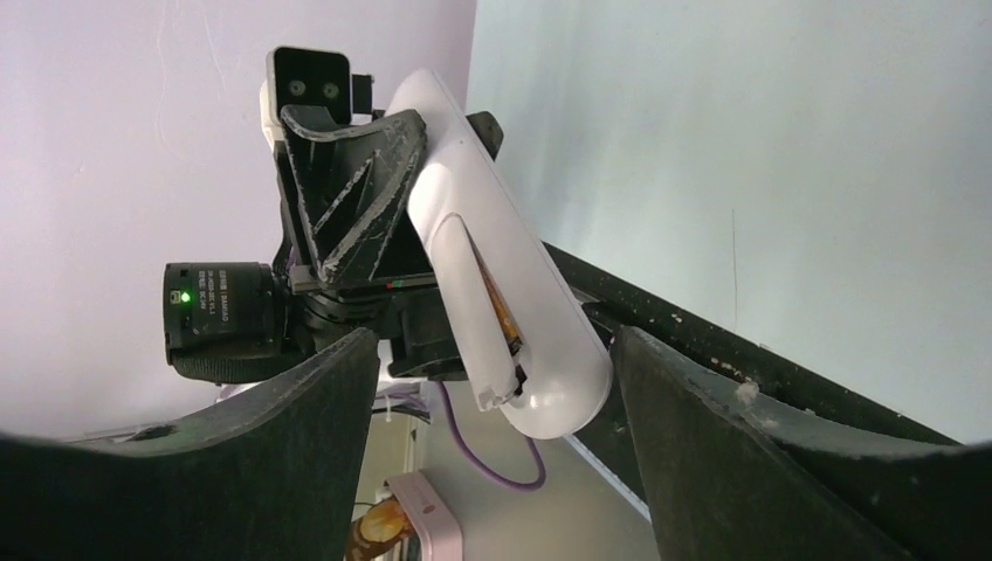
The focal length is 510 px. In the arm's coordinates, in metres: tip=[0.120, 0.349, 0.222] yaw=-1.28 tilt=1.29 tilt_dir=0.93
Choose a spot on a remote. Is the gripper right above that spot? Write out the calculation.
Remote: pixel (516, 275)
Going straight down, the gripper lands at: (498, 340)
Offset right in the image ~ 0.004 m
Offset up in the image ~ 0.018 m
Image right, in the arm's axes = (cos(yaw), sin(yaw)) = (cos(-1.28), sin(-1.28)) = (0.287, -0.958)
Image up, in the arm's axes = (-sin(yaw), cos(yaw)) = (0.958, 0.287)
Move = offset right * image right + offset up * image up = 0.004 * (0.287, -0.958) + 0.018 * (0.958, 0.287) = (0.018, 0.001) m
Target = tip + move = (0.120, 0.349) + (0.018, 0.001) = (0.138, 0.350) m
Distance to move = sqrt(0.018**2 + 0.001**2) = 0.018 m
Lined up (within 0.02 m)? 0.018 < 0.02, so yes
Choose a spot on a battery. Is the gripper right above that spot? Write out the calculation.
Battery: pixel (498, 309)
Going straight down, the gripper lands at: (498, 340)
Offset right in the image ~ -0.002 m
Offset up in the image ~ 0.009 m
Image right, in the arm's axes = (cos(yaw), sin(yaw)) = (cos(-1.28), sin(-1.28)) = (0.287, -0.958)
Image up, in the arm's axes = (-sin(yaw), cos(yaw)) = (0.958, 0.287)
Move = offset right * image right + offset up * image up = -0.002 * (0.287, -0.958) + 0.009 * (0.958, 0.287) = (0.008, 0.004) m
Target = tip + move = (0.120, 0.349) + (0.008, 0.004) = (0.128, 0.353) m
Distance to move = sqrt(0.008**2 + 0.004**2) = 0.009 m
Lined up (within 0.02 m)? 0.009 < 0.02, so yes
